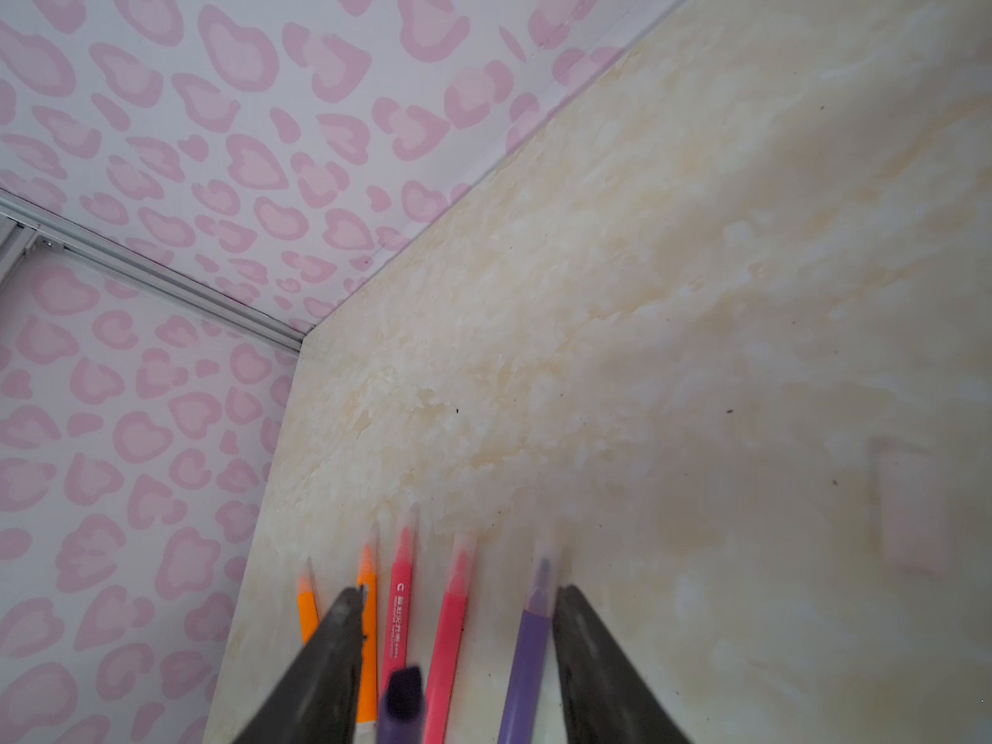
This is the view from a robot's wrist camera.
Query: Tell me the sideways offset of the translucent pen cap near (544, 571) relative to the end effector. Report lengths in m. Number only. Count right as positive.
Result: +0.053
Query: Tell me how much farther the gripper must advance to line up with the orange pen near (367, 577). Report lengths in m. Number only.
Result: 0.180
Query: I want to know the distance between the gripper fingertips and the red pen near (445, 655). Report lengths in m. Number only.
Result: 0.203
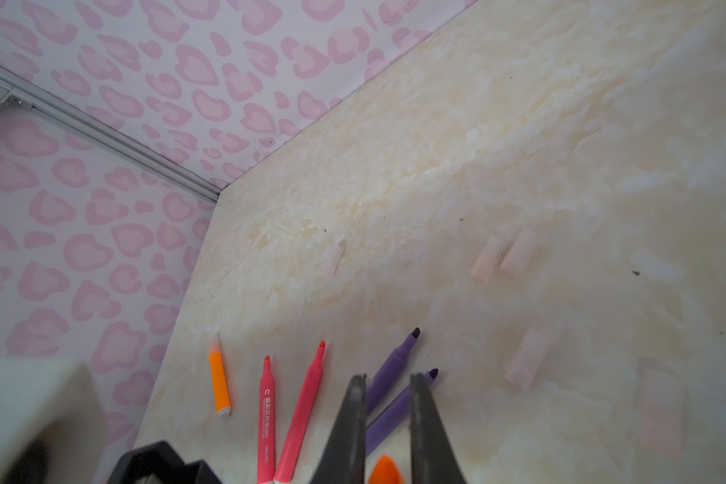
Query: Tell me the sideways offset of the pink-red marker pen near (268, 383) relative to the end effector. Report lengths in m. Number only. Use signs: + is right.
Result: -0.131
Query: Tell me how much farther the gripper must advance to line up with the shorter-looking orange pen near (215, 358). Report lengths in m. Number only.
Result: 0.241
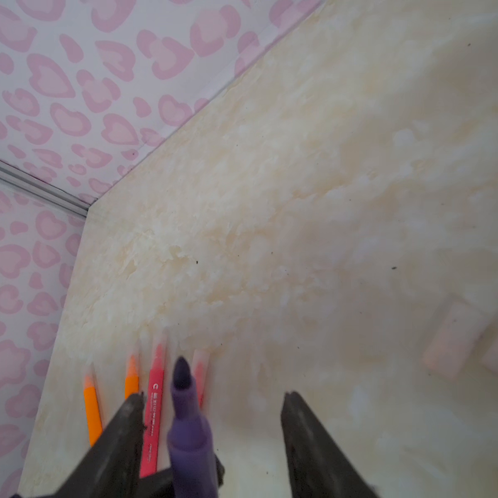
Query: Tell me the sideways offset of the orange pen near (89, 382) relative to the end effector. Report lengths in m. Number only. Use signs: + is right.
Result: -0.174
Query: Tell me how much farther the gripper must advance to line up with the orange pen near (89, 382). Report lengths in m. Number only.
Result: 0.224
